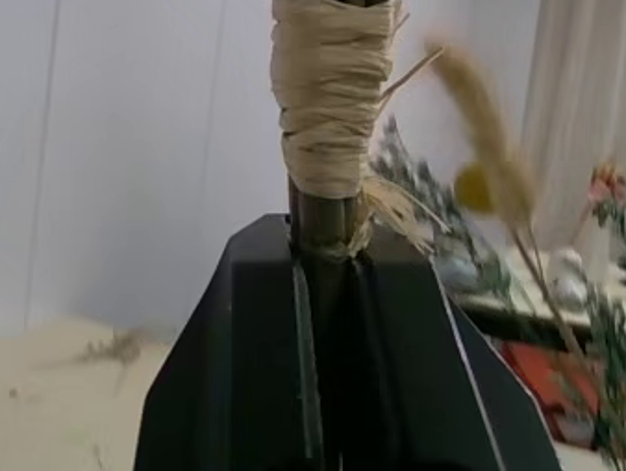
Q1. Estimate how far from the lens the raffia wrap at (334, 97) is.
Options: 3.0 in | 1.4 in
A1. 3.0 in

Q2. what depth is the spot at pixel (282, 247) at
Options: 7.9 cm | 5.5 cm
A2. 7.9 cm

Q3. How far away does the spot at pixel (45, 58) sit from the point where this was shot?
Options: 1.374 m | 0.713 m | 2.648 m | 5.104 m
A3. 0.713 m

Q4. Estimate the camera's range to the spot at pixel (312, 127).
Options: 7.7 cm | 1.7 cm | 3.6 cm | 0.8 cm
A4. 7.7 cm

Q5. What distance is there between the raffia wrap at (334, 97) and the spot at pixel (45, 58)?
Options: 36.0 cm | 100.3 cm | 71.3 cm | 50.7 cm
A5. 71.3 cm

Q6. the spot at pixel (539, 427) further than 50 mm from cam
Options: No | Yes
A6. Yes

